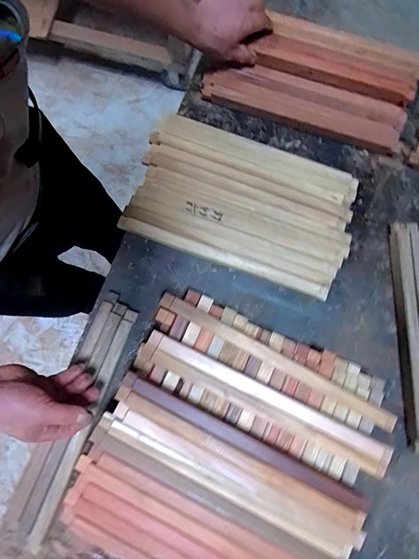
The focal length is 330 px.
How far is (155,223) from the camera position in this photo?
54.1 cm

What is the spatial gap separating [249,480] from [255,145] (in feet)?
1.67

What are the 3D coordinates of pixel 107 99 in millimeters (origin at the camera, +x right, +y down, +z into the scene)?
(-426, -752, 1387)

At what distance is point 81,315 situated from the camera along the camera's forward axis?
1254 millimetres

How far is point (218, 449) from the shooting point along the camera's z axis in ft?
1.42

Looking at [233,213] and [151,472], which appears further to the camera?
[233,213]

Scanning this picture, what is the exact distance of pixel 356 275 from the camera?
571mm

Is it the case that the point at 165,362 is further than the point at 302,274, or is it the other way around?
the point at 302,274

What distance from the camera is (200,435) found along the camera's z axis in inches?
17.13

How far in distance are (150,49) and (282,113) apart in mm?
893

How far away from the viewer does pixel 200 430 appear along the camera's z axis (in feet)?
1.43

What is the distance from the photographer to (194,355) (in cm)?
45.5

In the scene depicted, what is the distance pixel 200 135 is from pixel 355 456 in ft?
1.77

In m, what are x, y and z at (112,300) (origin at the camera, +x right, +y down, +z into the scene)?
(-0.155, 0.034, 0.530)

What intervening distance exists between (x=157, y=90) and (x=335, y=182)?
1.11m

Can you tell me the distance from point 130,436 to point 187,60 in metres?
1.31

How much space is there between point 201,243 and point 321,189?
0.723 ft

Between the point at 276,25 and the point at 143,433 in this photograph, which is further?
the point at 276,25

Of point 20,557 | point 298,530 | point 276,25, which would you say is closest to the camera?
point 298,530

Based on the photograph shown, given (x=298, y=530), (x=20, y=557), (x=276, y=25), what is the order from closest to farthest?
(x=298, y=530), (x=20, y=557), (x=276, y=25)

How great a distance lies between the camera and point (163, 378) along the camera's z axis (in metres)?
0.47

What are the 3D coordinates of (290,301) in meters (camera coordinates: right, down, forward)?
(0.136, 0.037, 0.558)

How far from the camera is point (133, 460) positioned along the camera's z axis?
1.408 ft
